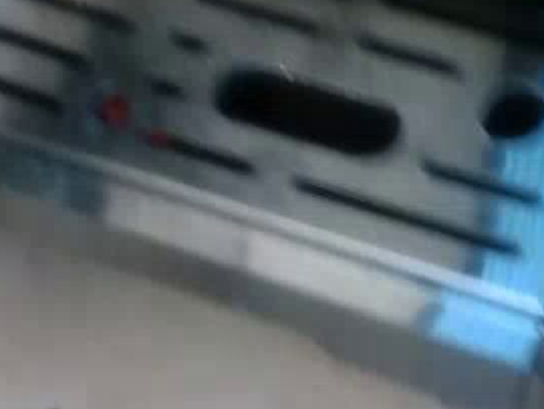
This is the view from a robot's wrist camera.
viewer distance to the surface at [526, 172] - 12.9 inches
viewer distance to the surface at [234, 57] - 14.2 inches
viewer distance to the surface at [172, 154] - 13.9 inches
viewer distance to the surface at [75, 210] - 14.1 inches
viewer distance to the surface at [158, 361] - 15.4 inches
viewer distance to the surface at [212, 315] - 15.4 inches
